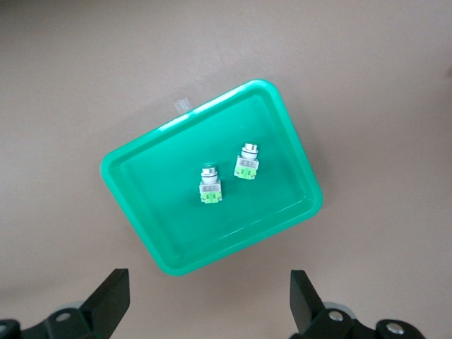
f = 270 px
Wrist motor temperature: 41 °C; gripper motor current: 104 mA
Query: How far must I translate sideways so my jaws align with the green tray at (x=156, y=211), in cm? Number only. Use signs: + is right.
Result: -13
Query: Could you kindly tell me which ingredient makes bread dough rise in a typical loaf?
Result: Yeast
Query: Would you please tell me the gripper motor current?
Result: The gripper motor current is 104 mA.
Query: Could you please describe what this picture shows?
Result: A green rectangular tray holding two small white, green and silver parts sits on a plain beige surface, with two black gripper fingers at the bottom edge.
